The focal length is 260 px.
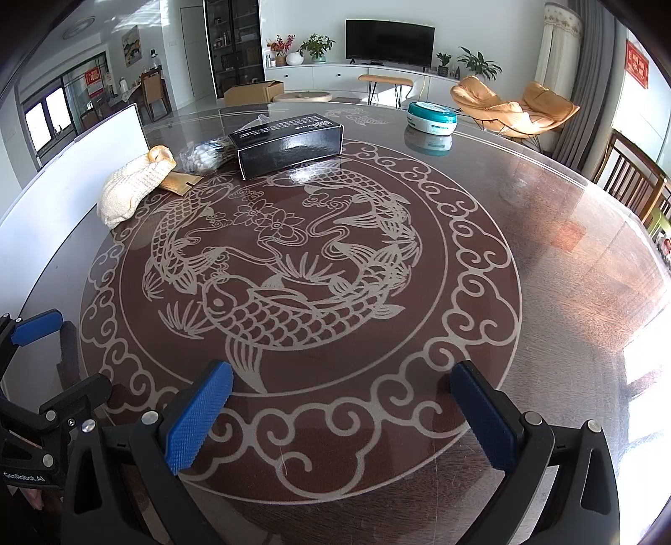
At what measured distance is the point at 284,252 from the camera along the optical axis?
6.27 inches

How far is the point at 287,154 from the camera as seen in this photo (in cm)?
21.1

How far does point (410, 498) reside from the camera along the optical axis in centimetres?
7.9

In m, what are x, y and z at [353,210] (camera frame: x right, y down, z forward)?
(0.010, -0.057, 0.184)

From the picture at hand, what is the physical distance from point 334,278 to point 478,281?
0.297 ft

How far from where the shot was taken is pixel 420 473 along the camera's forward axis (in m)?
0.086

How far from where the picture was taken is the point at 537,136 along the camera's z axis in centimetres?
141.9

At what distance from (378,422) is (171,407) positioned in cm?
8.4

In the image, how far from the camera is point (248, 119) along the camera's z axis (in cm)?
34.4

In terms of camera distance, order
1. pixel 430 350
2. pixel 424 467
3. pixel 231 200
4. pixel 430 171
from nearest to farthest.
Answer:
pixel 424 467 → pixel 430 350 → pixel 231 200 → pixel 430 171

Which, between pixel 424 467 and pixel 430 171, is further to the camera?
pixel 430 171

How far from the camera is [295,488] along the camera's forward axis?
0.083m

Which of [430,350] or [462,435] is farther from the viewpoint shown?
[430,350]

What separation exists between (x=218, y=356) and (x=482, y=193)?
25.1 cm

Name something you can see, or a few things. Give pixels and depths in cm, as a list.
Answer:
- teal round tin (432, 117): 27.4 cm
- round table (545, 260): 16.0 cm

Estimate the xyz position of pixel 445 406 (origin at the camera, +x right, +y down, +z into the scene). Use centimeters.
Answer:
(4.9, 5.5, 10.4)

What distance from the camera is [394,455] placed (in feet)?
0.302

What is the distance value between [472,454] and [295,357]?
97mm
